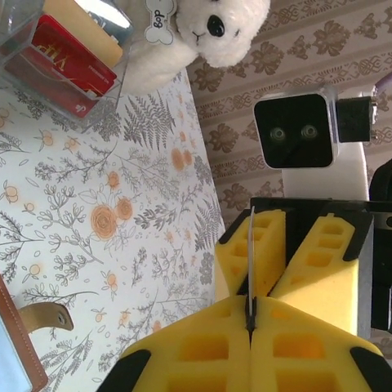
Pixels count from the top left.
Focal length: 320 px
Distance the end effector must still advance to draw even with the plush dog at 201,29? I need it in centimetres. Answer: About 32.7 centimetres.
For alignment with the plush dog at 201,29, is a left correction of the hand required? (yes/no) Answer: Yes.
